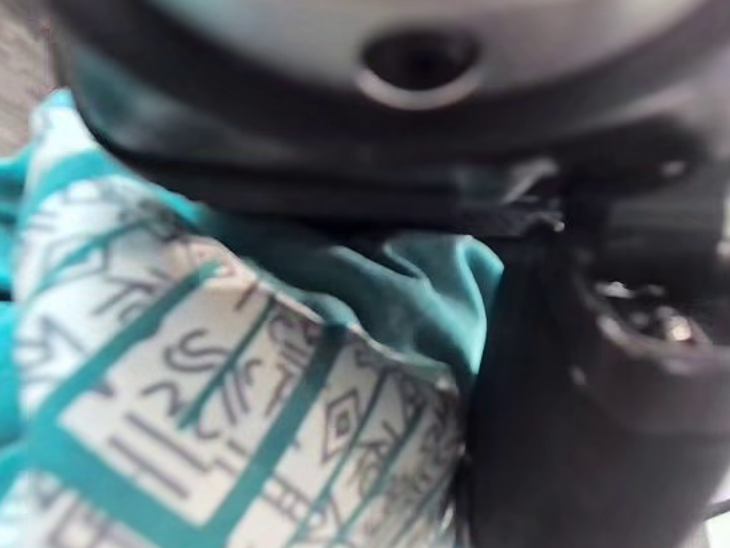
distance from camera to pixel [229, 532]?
About 5.6cm from the camera.
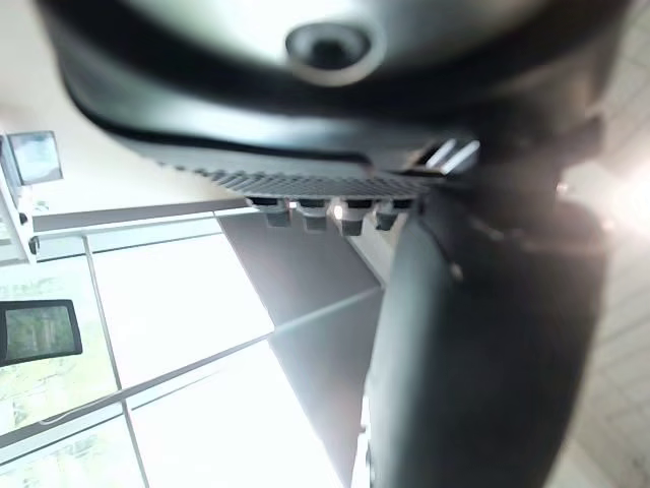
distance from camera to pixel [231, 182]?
About 7.6cm from the camera.
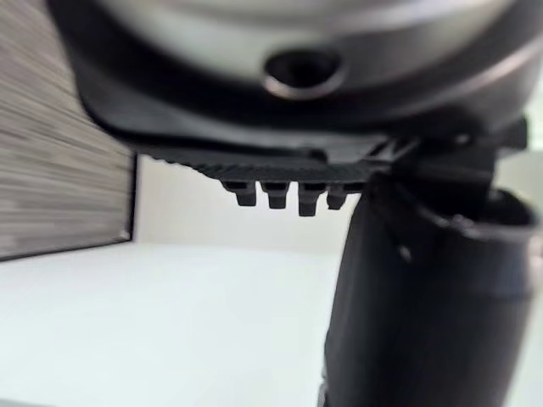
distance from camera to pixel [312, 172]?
About 6.7cm from the camera.
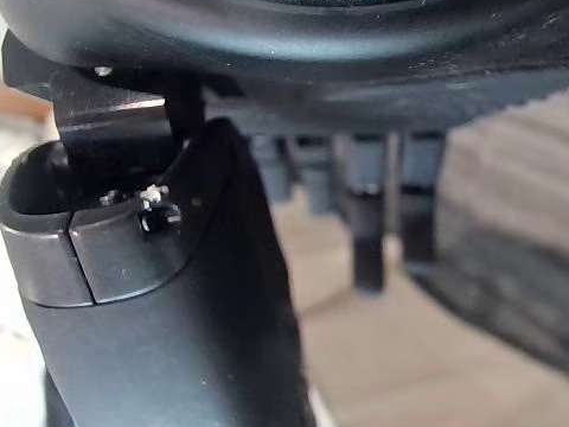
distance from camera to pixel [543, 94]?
About 6.6cm from the camera.
